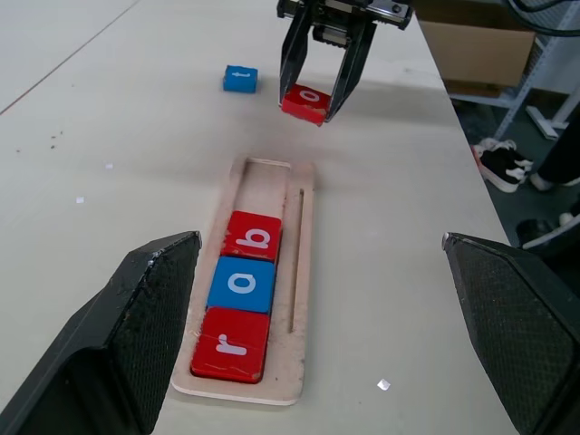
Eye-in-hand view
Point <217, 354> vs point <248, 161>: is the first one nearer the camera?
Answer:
yes
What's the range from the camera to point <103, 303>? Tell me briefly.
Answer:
Somewhere near 2.6 inches.
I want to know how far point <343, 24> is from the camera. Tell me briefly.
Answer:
It's 9.7 inches away.
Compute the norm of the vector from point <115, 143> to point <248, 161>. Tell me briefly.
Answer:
Around 4.1 inches.
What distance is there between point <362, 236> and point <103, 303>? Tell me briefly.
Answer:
7.2 inches or so.
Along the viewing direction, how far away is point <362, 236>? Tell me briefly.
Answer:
Roughly 9.0 inches from the viewpoint.
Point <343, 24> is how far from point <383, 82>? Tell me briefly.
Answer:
Close to 5.7 inches.
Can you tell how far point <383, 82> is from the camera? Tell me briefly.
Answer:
Looks like 14.9 inches.
